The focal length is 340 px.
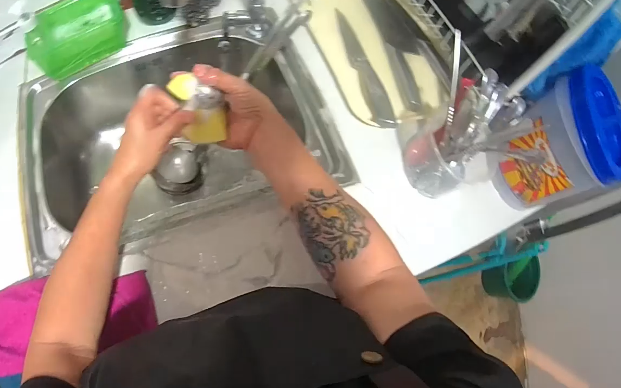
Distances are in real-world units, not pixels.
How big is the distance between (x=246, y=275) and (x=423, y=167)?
0.893 ft

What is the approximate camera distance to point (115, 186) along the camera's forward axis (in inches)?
12.37

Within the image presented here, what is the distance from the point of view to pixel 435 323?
0.24 m

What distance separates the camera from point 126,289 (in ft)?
1.14

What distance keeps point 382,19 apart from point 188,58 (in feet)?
1.19

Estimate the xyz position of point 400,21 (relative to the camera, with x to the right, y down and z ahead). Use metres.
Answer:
(0.188, -0.330, 0.571)

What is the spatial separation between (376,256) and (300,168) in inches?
4.62

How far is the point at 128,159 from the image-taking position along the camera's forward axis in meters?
0.32

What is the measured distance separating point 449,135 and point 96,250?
443mm

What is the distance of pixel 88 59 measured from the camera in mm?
417

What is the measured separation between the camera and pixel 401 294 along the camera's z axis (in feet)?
0.94

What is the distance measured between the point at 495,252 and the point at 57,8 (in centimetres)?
100.7

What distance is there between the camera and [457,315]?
4.810 feet

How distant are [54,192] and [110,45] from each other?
0.28 meters

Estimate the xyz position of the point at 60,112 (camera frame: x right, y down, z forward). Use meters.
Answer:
(-0.401, -0.148, 0.428)

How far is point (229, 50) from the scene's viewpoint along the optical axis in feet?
1.73

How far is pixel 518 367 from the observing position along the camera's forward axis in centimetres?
139.8

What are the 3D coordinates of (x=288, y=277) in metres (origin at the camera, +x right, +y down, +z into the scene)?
(-0.025, 0.103, 0.404)
